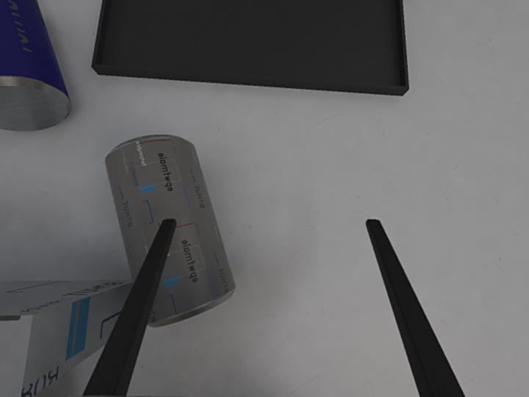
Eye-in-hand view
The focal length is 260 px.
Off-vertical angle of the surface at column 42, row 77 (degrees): 26°
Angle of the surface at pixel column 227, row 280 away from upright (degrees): 23°
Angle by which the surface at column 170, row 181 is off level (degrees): 24°
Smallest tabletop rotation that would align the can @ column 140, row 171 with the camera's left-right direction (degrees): 72°
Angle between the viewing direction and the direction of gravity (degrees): 11°
